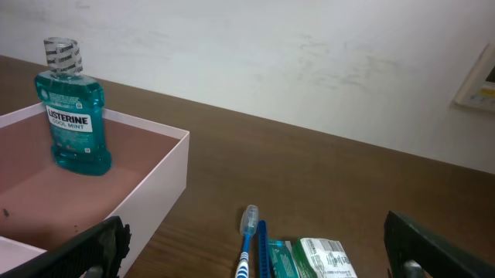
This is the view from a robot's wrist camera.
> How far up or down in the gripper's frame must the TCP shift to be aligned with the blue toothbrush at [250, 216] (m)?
Down by 0.146 m.
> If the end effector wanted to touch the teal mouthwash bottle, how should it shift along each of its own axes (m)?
Left by 0.202 m, up by 0.002 m, forward by 0.208 m.
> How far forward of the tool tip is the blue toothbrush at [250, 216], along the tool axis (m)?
0.170 m.
